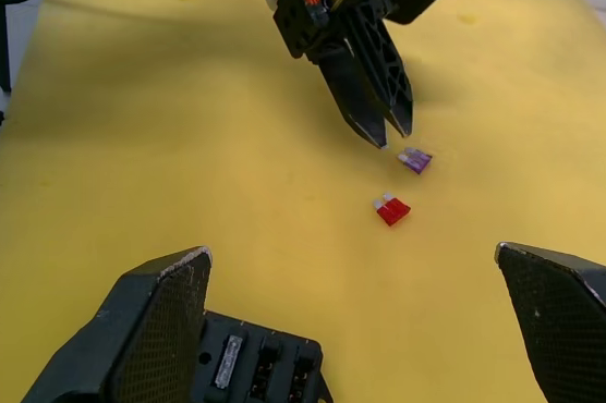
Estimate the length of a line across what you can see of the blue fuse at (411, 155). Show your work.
Actual span ~ 1.8 cm
Opposite edges: (403, 150), (426, 165)
Span in pixels = sqrt((426 - 403)**2 + (165 - 150)**2) = 27 px
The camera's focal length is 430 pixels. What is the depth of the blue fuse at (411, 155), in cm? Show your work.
Distance = focal length * actual span / span in pixels = 430 * 1.8 / 27 = 28.7 cm
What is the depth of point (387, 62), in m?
0.242
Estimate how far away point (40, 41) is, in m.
0.277
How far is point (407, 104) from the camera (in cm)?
24.7
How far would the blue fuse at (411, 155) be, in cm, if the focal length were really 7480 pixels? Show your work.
Distance = focal length * actual span / span in pixels = 7480 * 1.8 / 27 = 498.7 cm
